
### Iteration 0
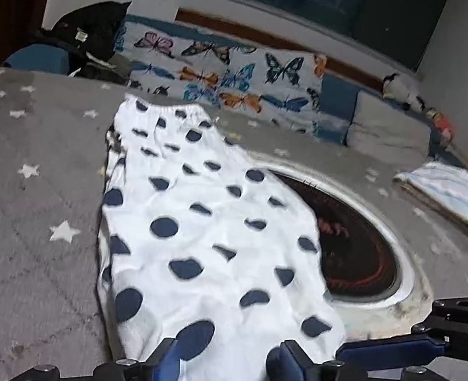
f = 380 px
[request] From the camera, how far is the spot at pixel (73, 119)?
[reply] 43.3 cm.

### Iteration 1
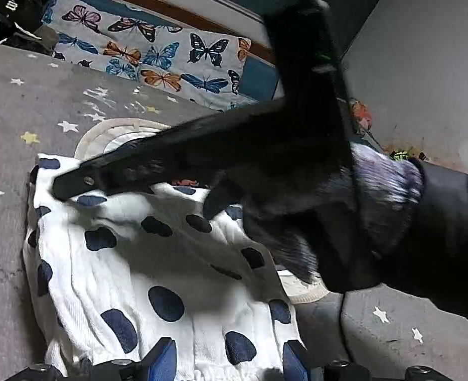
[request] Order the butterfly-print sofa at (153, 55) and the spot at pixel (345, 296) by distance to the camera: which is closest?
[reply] The spot at pixel (345, 296).
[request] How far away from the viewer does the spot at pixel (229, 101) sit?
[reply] 207.8 cm.
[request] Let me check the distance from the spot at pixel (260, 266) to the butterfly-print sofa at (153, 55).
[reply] 183.5 cm.

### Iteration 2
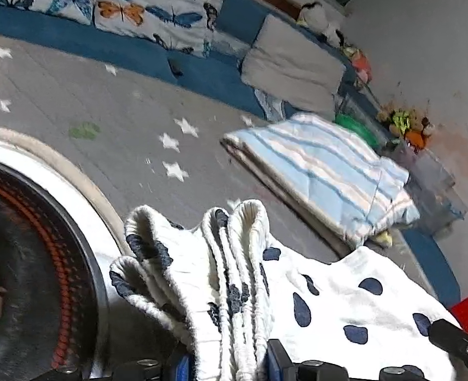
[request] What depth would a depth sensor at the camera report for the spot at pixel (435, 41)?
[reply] 196.3 cm.
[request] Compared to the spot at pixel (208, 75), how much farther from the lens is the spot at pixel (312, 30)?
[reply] 43.3 cm.
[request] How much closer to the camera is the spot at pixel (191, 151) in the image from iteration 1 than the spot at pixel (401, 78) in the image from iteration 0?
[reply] 216.2 cm.
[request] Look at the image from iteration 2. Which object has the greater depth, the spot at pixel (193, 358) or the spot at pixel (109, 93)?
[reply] The spot at pixel (109, 93).
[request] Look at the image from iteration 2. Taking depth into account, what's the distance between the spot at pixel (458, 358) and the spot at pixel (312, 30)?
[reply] 214.1 cm.
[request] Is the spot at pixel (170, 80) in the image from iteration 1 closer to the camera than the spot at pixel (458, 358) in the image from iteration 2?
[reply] No.
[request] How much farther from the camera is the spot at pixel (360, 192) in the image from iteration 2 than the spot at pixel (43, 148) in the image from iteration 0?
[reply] 7.1 cm.
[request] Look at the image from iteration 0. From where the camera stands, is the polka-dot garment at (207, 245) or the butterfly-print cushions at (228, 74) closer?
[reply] The polka-dot garment.
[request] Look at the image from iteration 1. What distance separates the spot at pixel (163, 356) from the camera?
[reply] 11.2 cm.
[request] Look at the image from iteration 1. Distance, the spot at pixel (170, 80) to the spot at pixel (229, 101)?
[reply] 36.9 cm.
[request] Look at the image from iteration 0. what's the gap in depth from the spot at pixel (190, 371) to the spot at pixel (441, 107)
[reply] 246.7 cm.
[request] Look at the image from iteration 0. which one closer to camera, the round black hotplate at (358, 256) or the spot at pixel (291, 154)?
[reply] The round black hotplate at (358, 256).
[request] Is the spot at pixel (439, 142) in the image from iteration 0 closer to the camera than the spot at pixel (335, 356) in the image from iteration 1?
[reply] No.
